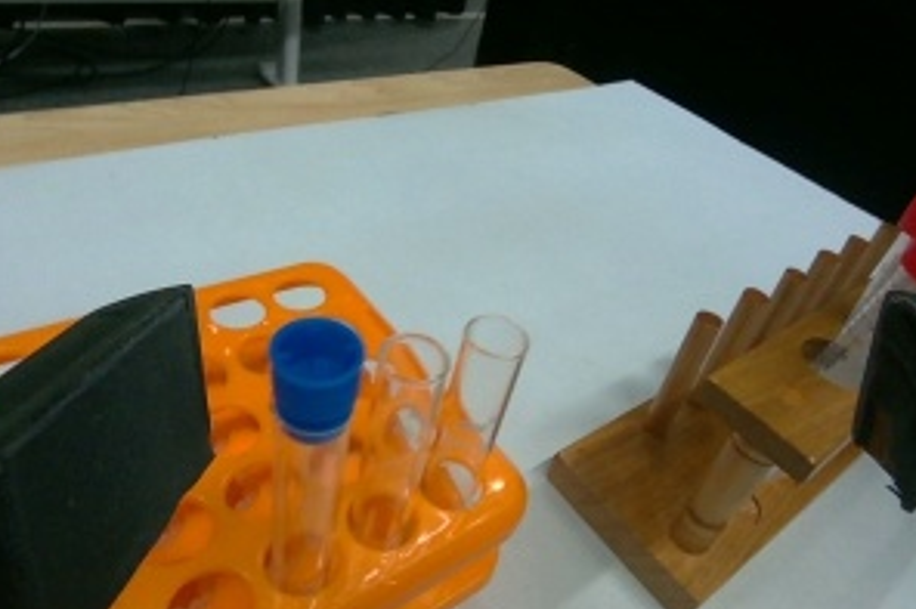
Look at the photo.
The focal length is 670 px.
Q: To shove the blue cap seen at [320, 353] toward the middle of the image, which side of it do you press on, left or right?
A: Left
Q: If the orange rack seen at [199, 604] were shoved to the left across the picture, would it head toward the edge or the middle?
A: The edge
